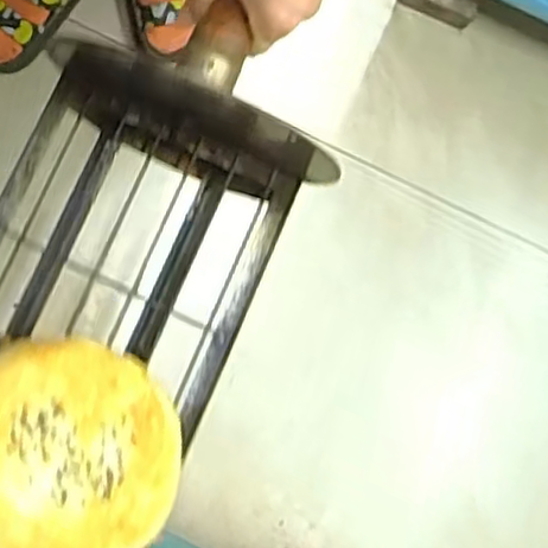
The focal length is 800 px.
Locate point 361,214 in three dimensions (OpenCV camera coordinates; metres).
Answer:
(0.124, -0.093, 1.235)

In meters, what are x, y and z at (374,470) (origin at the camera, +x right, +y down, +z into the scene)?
(0.127, 0.259, 1.227)

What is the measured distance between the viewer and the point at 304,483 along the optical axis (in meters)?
1.203

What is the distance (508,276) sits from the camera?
126.6 cm

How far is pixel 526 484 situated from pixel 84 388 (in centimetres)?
96.8

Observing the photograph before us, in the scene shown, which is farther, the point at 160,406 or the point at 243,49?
the point at 243,49

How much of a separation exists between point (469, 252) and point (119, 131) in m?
0.871

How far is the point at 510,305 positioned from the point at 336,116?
363 millimetres

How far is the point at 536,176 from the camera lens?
1268 millimetres

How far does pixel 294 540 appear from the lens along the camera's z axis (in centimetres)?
118.4

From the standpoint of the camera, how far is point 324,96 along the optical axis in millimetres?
1237

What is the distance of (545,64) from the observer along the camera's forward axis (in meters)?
1.268

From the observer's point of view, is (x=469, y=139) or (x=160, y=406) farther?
(x=469, y=139)

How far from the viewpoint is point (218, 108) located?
0.493 meters

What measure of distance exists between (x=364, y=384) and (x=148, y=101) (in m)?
0.824

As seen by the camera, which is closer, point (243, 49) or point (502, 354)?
point (243, 49)

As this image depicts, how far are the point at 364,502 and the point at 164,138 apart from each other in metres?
0.842

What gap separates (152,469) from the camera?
0.416 metres

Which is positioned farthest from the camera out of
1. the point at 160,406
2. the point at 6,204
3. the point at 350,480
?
the point at 350,480

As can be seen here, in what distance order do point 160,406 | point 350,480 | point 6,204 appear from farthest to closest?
point 350,480 → point 6,204 → point 160,406

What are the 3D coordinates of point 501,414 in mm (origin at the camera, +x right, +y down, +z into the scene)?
(304, 182, 1260)

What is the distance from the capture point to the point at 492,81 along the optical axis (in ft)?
4.128

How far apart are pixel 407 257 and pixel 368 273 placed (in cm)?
6.3
